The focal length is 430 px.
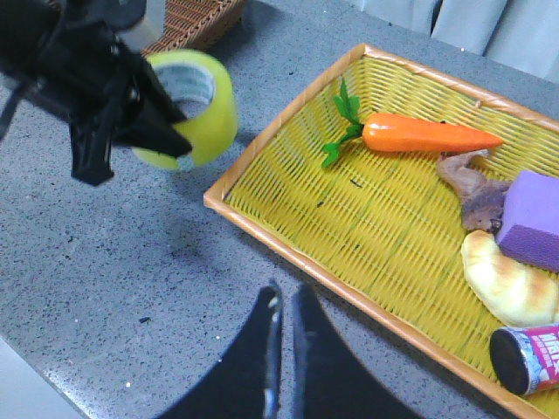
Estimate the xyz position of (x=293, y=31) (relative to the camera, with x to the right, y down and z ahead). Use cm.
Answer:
(1.5, -24.8, 63.3)

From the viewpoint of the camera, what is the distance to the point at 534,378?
298 mm

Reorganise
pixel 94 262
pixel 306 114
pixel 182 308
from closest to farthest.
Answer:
pixel 182 308, pixel 94 262, pixel 306 114

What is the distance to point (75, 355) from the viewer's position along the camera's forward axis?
1.173 ft

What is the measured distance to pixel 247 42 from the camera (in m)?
0.616

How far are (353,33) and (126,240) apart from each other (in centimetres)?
43.7

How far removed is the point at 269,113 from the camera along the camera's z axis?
1.739 ft

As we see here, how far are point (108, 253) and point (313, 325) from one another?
0.368 metres

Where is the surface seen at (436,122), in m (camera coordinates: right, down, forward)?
(0.163, -0.082, 0.455)

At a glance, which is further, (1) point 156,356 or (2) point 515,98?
(2) point 515,98

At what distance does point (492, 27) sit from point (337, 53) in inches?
8.08

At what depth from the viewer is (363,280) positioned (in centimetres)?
38.8

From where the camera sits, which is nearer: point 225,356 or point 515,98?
point 225,356

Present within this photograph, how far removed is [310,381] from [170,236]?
14.63 inches

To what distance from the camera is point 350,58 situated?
19.20 inches

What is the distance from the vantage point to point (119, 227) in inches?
16.93

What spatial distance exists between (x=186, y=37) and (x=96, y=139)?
27.0cm

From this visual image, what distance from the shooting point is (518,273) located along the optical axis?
0.354 metres

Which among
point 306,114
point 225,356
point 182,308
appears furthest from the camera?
point 306,114

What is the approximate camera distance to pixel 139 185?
0.461 m

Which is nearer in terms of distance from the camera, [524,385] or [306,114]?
[524,385]

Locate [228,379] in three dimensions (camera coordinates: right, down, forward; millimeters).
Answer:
(-9, 30, 72)

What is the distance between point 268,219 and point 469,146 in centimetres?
22.1
